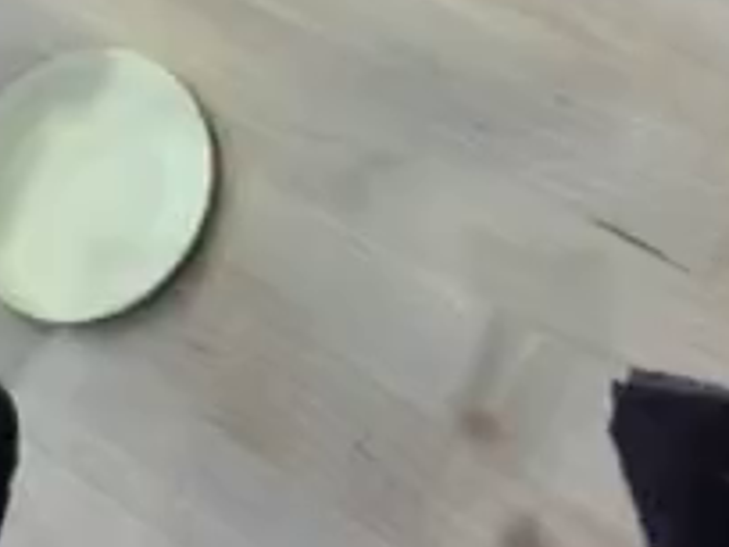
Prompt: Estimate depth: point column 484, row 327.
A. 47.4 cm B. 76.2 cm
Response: A

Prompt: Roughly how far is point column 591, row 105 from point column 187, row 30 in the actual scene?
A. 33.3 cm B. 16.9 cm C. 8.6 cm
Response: B

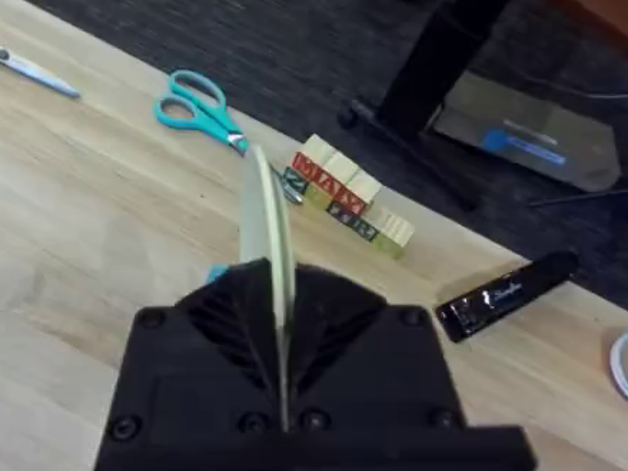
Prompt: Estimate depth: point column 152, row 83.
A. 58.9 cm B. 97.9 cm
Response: A

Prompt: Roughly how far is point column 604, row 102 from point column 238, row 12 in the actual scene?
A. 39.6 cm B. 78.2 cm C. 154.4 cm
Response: C

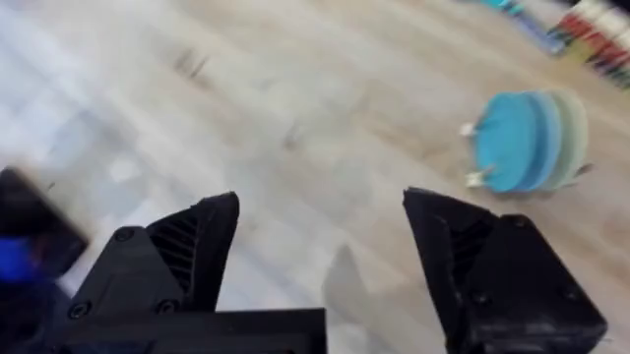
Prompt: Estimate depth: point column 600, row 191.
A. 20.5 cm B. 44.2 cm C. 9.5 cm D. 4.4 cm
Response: B

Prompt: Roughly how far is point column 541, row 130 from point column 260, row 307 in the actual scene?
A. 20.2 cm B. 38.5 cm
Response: B

